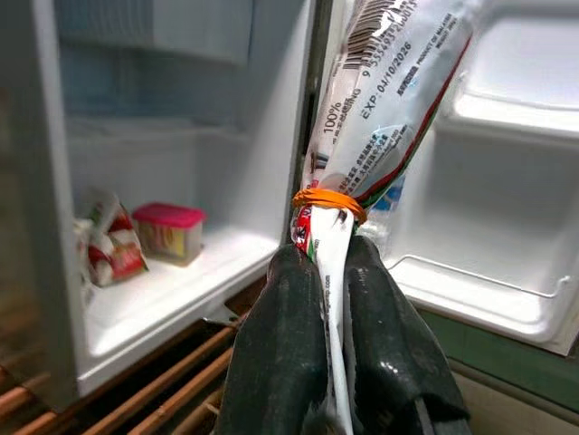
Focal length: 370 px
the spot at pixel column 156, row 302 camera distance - 43.4 cm
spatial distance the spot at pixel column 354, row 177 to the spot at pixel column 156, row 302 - 39.9 cm
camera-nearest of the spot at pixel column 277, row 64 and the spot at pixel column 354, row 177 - the spot at pixel column 354, row 177
